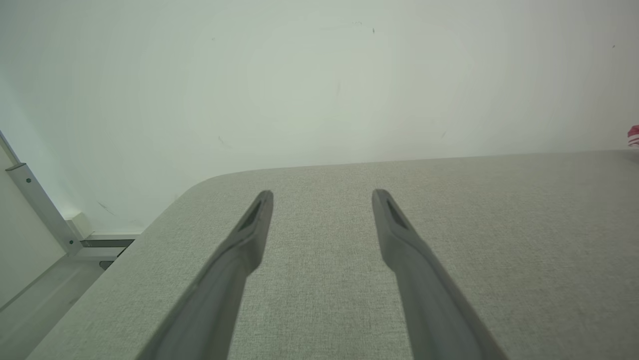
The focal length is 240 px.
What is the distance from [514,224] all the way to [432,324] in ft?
0.992

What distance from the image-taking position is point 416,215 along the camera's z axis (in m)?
0.316

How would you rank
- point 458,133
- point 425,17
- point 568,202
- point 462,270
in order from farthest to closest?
point 458,133
point 425,17
point 568,202
point 462,270

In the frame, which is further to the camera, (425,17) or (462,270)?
(425,17)

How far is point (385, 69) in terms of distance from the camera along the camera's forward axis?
23.08 inches

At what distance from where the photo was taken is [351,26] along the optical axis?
54.9 centimetres

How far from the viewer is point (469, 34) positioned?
1.780ft

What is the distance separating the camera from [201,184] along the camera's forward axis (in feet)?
1.690

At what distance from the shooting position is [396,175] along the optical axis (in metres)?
0.426

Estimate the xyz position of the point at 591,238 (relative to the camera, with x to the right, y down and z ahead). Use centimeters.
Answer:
(30.2, 5.3, 25.6)

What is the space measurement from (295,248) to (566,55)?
0.778 meters

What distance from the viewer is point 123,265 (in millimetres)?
311

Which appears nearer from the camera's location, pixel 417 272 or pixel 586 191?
pixel 417 272

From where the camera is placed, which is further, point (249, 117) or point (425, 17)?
point (249, 117)

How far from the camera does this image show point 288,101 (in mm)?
632

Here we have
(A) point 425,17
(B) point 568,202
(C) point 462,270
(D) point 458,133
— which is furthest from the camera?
(D) point 458,133

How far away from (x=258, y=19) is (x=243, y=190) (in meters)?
0.411

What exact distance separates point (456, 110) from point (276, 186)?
50.8 cm

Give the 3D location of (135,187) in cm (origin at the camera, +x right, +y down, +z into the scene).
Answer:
(-60.4, -1.0, 77.7)

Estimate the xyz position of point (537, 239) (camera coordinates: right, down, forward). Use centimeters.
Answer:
(24.1, 5.5, 26.3)

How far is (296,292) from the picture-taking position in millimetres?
241

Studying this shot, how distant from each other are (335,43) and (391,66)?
5.62 inches

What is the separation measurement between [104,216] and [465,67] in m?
1.211
